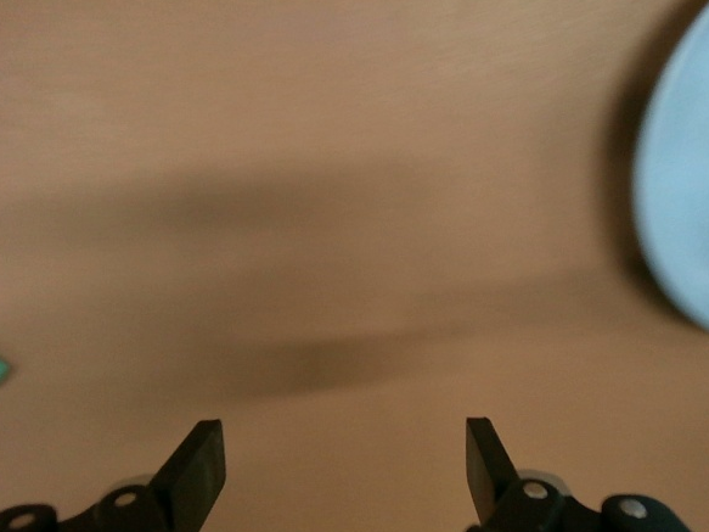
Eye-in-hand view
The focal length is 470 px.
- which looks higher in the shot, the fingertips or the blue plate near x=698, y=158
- the blue plate near x=698, y=158
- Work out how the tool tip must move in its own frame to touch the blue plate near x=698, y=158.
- right 0.168m; up 0.100m; forward 0.073m
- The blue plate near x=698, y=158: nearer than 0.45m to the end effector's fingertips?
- yes
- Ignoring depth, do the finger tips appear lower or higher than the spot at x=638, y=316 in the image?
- lower
